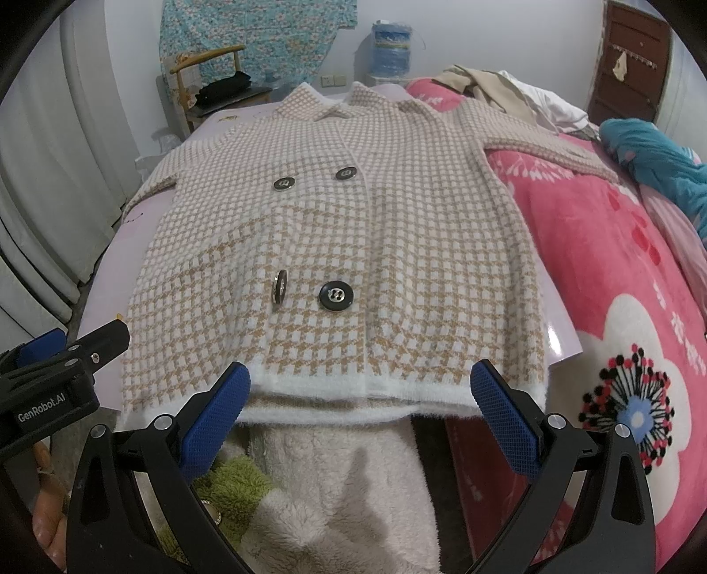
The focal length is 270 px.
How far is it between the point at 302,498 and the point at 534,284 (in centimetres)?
23.5

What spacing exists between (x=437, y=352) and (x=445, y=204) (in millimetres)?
163

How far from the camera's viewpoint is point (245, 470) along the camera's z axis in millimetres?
157

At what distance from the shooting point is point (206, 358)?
0.574 feet

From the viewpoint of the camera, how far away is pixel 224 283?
0.210m

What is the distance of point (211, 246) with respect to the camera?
237 millimetres

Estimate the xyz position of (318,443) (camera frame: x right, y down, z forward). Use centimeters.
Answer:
(-2.9, 11.0, 16.9)

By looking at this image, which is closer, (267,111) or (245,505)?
(245,505)

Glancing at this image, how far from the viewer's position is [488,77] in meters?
0.476

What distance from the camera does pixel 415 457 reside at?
178 mm

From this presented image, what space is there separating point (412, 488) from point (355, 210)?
25.3cm

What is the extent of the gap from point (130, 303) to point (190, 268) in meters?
0.076

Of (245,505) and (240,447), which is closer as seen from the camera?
(245,505)

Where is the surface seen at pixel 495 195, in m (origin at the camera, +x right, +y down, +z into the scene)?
(0.145, -0.100, 0.253)

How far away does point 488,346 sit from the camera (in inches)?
6.96

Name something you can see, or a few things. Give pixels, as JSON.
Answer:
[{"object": "pink blanket", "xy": [619, 287]}]

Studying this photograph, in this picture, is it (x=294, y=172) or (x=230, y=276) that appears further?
(x=294, y=172)

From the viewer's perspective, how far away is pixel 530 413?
66 mm
